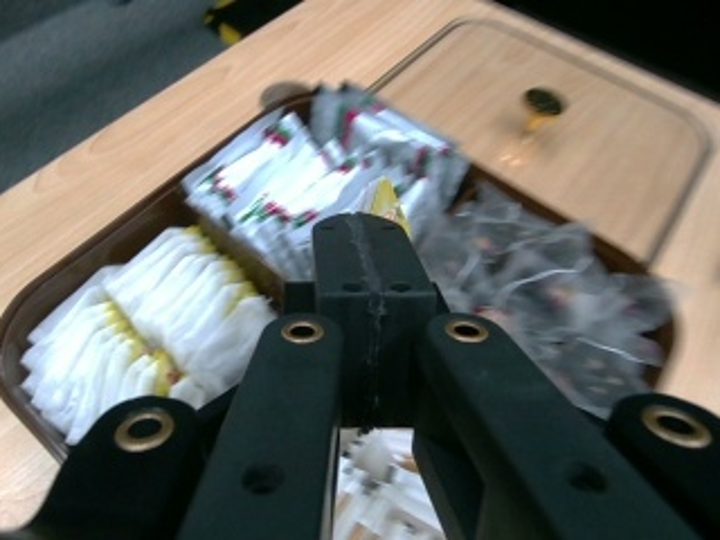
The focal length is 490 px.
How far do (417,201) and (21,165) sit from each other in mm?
1162

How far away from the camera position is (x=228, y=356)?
24.0cm

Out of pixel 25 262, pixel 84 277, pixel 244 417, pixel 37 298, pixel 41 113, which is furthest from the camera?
pixel 41 113

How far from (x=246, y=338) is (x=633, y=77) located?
42.4 centimetres

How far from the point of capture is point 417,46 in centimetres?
45.1

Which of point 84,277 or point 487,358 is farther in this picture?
point 84,277

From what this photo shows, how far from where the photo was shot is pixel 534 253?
0.26 m

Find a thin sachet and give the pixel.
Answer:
(390,205)

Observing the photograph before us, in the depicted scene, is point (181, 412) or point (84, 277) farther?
point (84, 277)

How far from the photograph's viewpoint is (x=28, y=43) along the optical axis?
4.172 feet

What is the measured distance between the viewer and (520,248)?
0.26m

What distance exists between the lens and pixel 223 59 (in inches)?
16.13

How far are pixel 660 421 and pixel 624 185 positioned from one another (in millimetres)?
368

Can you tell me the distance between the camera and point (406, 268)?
99 mm

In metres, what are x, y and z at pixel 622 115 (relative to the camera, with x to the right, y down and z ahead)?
(0.220, -0.130, 0.429)

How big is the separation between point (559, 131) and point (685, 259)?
13.4 cm

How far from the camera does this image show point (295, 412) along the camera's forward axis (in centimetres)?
6.1

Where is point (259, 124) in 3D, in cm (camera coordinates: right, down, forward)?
(-6.1, -8.7, 29.0)
